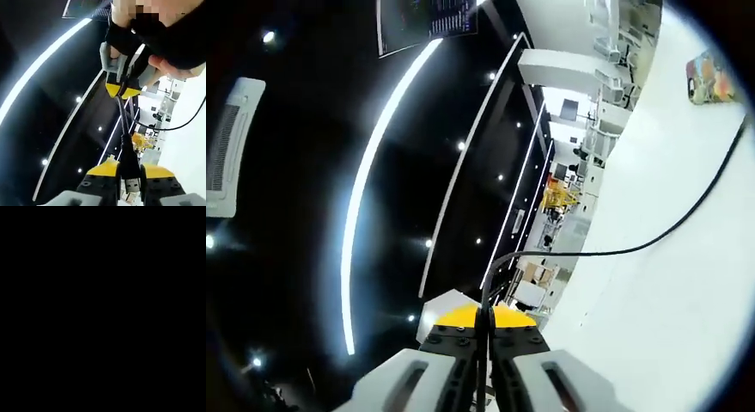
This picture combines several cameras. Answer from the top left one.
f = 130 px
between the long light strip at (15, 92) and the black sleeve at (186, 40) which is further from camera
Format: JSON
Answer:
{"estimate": "long light strip"}
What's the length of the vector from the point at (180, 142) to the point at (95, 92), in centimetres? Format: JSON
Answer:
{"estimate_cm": 357.0}
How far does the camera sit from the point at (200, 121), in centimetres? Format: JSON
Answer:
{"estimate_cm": 29.5}
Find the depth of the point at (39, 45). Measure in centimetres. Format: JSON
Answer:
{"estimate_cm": 196.9}
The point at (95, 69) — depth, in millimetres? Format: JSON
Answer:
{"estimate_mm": 3685}
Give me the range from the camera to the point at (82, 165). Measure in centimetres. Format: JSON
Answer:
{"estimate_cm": 434.0}
